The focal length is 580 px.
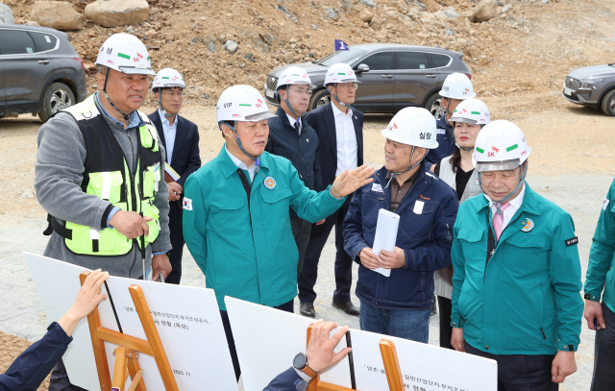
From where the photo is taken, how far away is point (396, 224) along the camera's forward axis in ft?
11.7

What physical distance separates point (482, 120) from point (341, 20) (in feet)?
63.3

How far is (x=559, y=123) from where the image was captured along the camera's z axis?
15.7 meters

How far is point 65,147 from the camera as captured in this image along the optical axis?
3.38 metres

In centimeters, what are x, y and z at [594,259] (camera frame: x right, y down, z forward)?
(178, 40, 362)

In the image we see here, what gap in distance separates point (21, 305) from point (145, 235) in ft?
8.98

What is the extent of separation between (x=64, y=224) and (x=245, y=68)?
1541 centimetres

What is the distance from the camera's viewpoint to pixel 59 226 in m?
3.53

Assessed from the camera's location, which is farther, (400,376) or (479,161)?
(479,161)

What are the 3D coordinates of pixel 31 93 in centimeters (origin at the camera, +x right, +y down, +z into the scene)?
(-574, -212, 1211)

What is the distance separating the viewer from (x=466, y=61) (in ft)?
76.1

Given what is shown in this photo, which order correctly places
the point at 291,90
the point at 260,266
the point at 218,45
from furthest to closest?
the point at 218,45
the point at 291,90
the point at 260,266

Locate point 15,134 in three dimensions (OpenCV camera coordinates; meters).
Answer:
(-6.16, -1.28, 12.30)

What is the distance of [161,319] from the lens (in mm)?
3016

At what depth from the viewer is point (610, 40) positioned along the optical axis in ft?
85.9

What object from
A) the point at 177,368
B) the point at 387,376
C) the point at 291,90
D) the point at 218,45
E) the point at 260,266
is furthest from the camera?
the point at 218,45

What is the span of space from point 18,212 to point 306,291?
16.1ft

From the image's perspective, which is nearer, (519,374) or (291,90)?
(519,374)

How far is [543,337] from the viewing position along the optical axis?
3.16 metres

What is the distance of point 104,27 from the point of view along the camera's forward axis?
19703 mm

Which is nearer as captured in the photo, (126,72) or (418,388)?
(418,388)

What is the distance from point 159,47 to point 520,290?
17.3 m

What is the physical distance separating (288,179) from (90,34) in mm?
17318
